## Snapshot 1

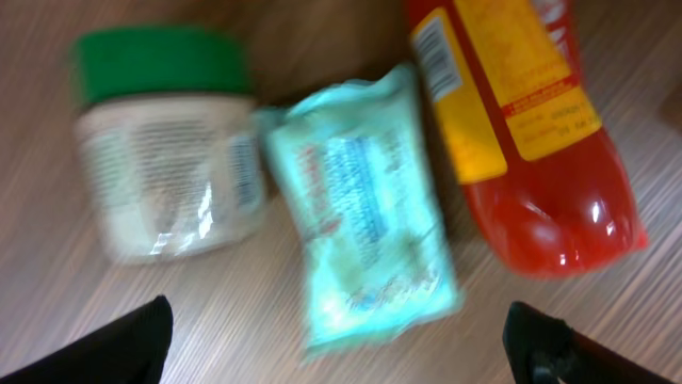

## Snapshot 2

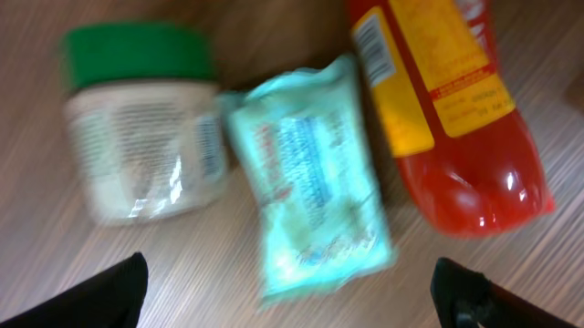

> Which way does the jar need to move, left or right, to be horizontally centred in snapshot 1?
right
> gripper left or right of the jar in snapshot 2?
right
